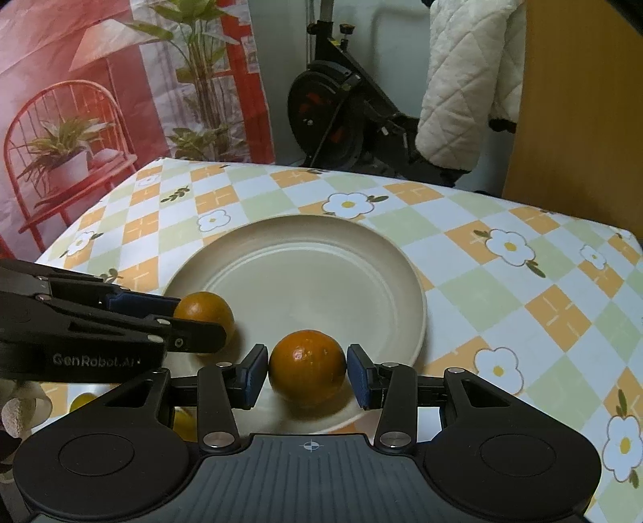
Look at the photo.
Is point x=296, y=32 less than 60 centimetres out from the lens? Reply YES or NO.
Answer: NO
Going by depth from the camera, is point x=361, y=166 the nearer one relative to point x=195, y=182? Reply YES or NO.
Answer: NO
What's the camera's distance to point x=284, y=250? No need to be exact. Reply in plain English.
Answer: Point x=284, y=250 is at a depth of 27 centimetres.
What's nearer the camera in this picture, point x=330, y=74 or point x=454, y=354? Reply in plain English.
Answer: Of point x=330, y=74 and point x=454, y=354, the one in front from the camera's view is point x=454, y=354.
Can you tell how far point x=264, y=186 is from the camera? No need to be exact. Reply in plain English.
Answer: Point x=264, y=186 has a depth from the camera of 38 centimetres.
